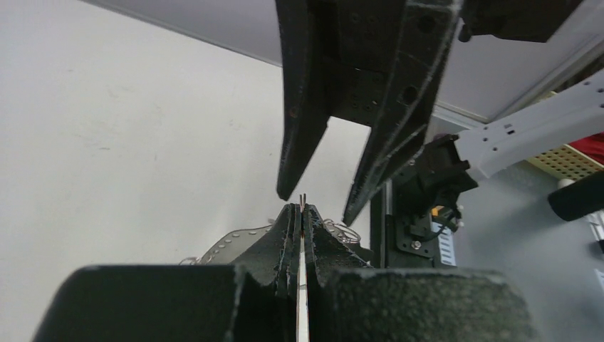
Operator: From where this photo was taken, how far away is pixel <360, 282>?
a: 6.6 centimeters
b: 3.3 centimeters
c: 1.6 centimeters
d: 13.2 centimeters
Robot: b
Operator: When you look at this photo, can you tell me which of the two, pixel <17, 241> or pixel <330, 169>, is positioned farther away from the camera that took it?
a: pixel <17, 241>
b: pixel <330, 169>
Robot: b
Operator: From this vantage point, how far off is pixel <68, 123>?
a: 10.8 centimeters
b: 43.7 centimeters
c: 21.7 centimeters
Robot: b
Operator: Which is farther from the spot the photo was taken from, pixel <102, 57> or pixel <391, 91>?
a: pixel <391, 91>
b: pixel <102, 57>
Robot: b
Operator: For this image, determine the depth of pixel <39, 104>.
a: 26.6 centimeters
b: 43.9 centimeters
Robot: b
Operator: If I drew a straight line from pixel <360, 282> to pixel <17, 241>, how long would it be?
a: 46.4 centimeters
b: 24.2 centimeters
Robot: a
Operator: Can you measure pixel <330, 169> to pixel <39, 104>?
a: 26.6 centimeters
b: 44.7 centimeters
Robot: b
